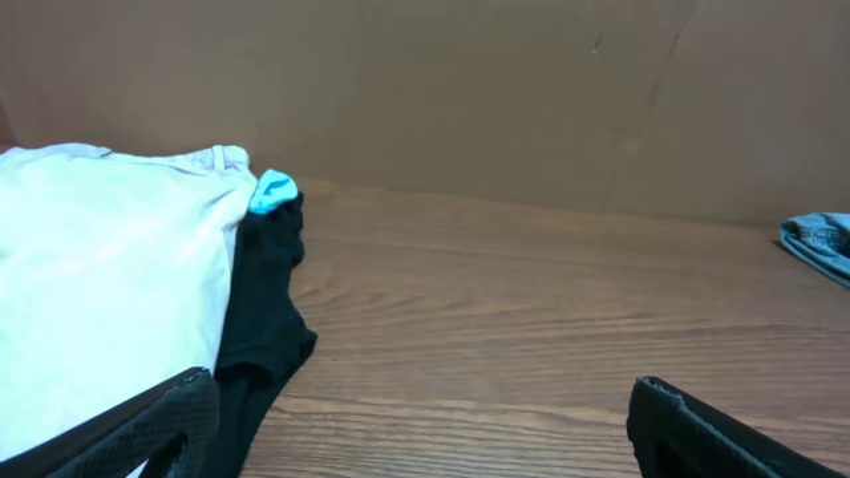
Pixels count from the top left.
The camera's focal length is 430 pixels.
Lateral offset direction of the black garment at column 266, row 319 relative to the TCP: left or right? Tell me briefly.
Easy: left.
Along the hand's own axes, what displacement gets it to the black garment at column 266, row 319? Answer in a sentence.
You'd move 12.1 centimeters to the left, 12.4 centimeters down and 19.4 centimeters forward.
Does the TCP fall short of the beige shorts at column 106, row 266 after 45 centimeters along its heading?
nope
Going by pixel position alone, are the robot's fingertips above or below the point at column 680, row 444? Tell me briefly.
In the 2D image, the robot's fingertips are above the point at column 680, row 444.
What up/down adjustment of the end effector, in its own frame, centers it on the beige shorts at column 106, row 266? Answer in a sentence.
For the arm to point straight at the beige shorts at column 106, row 266, its up/down shift in the gripper frame is 7.5 centimeters down.
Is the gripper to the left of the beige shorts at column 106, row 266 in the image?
nope
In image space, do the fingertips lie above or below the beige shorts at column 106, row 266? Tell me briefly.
The fingertips appear below the beige shorts at column 106, row 266 in the picture.
